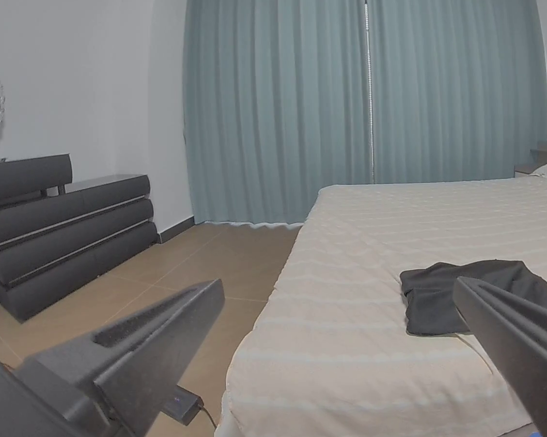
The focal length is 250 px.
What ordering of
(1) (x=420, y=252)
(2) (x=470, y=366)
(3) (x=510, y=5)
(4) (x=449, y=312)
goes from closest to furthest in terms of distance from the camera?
(2) (x=470, y=366)
(4) (x=449, y=312)
(1) (x=420, y=252)
(3) (x=510, y=5)

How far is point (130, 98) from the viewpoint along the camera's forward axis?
5.833 ft

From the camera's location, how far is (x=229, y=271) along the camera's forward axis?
1.58 m

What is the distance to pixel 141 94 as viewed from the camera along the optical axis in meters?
1.74

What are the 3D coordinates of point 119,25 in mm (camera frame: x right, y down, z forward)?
(-1399, -1485, 1623)

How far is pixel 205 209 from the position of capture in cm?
246.2

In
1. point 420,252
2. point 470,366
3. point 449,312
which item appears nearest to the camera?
point 470,366

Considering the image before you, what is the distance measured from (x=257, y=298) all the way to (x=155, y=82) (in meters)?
1.75

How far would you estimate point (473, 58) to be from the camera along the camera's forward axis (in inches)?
51.71

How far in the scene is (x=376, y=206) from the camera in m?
1.12

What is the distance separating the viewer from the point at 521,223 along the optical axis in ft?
2.12

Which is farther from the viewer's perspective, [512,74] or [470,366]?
[512,74]

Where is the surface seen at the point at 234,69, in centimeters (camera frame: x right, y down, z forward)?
(-38.9, -124.4, 194.6)

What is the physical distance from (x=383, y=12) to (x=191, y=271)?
2.35 m

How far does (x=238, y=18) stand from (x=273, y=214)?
1772mm

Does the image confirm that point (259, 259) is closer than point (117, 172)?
Yes

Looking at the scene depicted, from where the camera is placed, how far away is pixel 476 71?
1.34 metres

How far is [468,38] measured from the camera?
126.6cm

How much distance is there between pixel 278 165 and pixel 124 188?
3.921 feet

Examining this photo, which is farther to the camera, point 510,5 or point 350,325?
point 510,5

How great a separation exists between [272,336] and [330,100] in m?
1.82

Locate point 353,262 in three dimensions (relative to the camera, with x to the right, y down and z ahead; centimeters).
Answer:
(20.8, 12.3, 65.6)

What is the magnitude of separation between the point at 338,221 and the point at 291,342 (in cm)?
61.9
